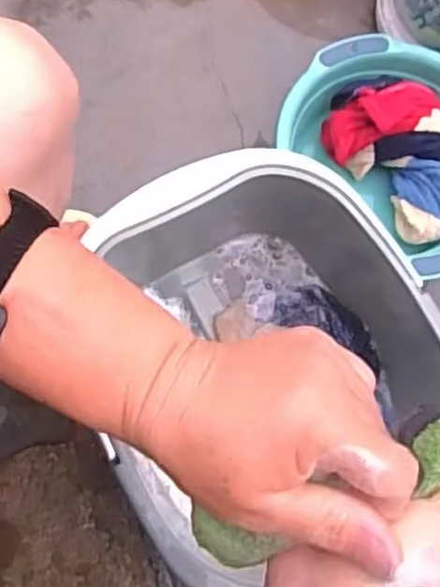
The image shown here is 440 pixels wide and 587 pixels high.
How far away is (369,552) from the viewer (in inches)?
11.24

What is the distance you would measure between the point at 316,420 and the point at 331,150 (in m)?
0.601

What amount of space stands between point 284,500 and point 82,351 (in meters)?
0.101

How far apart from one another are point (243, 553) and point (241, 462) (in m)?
0.068

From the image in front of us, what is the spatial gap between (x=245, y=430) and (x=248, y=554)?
0.253 feet

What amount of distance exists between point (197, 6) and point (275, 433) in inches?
30.69

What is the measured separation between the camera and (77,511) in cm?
77.0

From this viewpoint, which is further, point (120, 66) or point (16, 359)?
point (120, 66)

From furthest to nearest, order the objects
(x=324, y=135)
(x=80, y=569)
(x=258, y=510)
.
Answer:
(x=324, y=135) → (x=80, y=569) → (x=258, y=510)

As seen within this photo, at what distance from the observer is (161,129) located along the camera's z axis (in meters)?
0.829

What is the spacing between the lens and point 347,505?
29.0cm

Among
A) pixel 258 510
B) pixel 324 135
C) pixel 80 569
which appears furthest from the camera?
pixel 324 135

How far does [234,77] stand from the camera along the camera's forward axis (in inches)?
36.49

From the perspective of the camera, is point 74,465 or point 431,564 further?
point 74,465

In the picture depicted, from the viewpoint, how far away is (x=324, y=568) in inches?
12.05

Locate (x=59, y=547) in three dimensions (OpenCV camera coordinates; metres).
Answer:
(-0.167, 0.260, 0.763)

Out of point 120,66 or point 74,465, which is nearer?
point 74,465

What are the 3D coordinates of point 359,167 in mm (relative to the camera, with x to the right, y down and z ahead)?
(166, -151, 843)

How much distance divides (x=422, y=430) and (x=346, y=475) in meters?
0.053

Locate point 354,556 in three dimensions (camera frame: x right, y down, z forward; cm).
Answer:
(5.2, 10.1, 29.0)

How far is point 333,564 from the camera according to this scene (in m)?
0.304

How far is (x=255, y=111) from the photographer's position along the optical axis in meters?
0.958

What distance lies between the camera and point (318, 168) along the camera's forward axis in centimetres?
67.4
